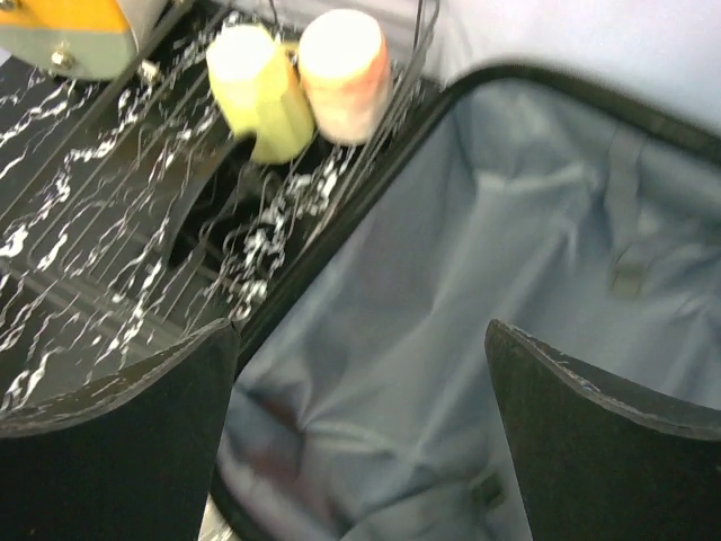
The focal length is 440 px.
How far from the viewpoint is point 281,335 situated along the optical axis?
322 millimetres

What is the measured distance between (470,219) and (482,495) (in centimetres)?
24.0

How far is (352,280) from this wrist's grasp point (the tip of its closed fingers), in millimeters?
197

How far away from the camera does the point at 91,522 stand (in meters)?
0.072

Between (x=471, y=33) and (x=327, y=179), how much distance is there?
0.668 feet

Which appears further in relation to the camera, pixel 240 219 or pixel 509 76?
pixel 240 219

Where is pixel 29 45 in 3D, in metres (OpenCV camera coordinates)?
(-0.387, -0.265, 0.505)

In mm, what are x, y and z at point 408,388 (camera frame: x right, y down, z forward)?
(37, 95, 372)

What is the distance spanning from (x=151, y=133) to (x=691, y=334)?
603 millimetres

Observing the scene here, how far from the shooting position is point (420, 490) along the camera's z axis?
0.334m

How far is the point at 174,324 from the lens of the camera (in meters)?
0.443

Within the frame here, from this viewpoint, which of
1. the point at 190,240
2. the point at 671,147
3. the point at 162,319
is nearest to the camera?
the point at 671,147

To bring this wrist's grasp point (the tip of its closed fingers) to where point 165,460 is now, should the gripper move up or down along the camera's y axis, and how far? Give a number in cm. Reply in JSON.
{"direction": "down", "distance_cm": 2.1}

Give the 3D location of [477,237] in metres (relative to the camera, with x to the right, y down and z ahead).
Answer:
(0.107, -0.036, 0.421)

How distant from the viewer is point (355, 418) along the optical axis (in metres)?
0.363

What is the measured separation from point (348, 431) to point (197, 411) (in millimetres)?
263

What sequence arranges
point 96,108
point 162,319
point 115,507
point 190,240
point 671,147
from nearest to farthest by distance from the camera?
point 115,507, point 671,147, point 190,240, point 162,319, point 96,108

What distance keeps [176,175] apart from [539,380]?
0.502 metres

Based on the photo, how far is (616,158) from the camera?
368 millimetres

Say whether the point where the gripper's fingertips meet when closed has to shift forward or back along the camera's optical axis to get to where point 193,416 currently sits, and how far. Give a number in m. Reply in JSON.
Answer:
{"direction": "back", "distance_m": 0.038}

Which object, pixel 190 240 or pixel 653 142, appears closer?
pixel 653 142

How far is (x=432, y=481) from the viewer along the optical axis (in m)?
0.337

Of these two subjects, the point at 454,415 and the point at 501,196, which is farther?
the point at 501,196

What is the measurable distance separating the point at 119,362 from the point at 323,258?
260 mm

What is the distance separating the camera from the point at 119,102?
0.561 meters

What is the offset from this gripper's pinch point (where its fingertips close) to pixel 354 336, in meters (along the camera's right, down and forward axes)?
(-0.007, 0.031, 0.215)

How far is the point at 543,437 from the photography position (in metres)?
0.102
